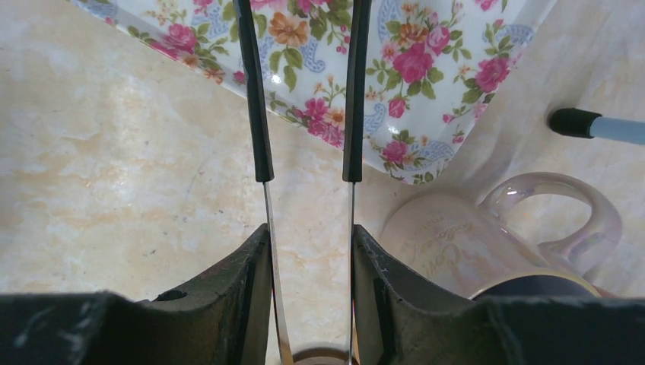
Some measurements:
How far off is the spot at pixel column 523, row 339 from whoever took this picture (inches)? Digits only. 1.3
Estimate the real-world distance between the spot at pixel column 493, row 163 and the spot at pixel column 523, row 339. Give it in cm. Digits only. 24.3
